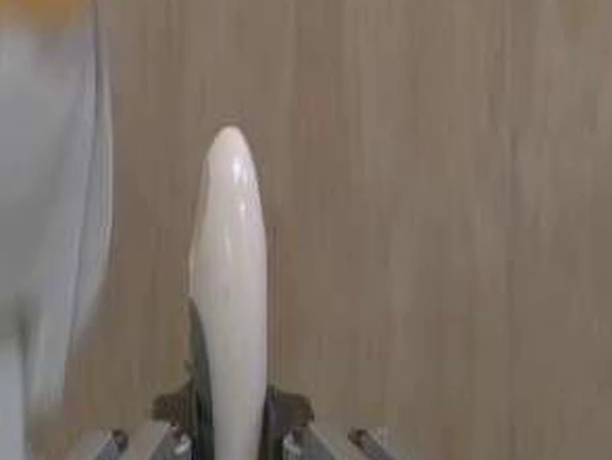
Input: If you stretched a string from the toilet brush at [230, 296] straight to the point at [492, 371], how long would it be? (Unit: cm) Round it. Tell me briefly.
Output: Straight line: 37 cm.
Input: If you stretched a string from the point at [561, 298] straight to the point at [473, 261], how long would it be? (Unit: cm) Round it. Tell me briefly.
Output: Straight line: 6 cm.
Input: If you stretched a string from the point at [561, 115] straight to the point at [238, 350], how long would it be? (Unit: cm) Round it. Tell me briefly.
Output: Straight line: 37 cm.
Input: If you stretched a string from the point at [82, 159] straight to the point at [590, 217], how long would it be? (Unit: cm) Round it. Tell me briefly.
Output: Straight line: 35 cm.
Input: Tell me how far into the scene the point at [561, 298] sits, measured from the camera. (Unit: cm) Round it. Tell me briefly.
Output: Depth: 50 cm.
